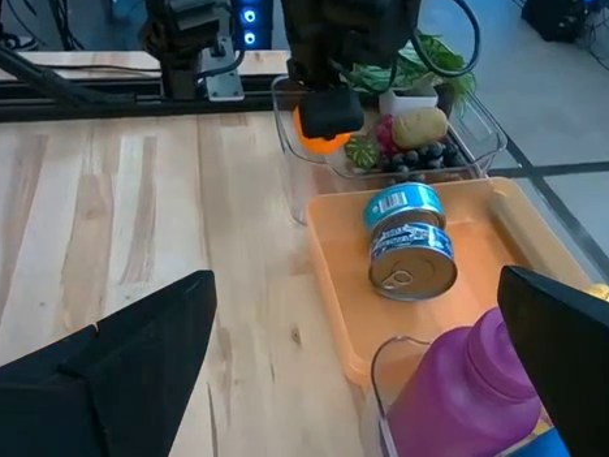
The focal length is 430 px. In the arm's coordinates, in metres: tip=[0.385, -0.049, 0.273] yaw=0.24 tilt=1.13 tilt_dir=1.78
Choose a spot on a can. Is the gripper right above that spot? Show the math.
Can: pixel (411, 250)
Spot straight below the gripper: below the image
Gap right in the image ≈ 0.083 m
Gap up in the image ≈ 0.191 m
Image right, in the arm's axes = (cos(yaw), sin(yaw)) = (cos(0.24), sin(0.24)) = (0.971, 0.238)
Image up, in the arm's axes = (-sin(yaw), cos(yaw)) = (-0.238, 0.971)
Move = gap right · image right + gap up · image up = 0.083 · (0.971, 0.238) + 0.191 · (-0.238, 0.971) = (0.035, 0.205) m
Goal = tip + move = (0.385, -0.049) + (0.035, 0.205) = (0.420, 0.156) m
Distance to move = √(0.035² + 0.205²) = 0.208 m
Lined up (within 0.02 m)? 0.208 ≥ 0.02, so no
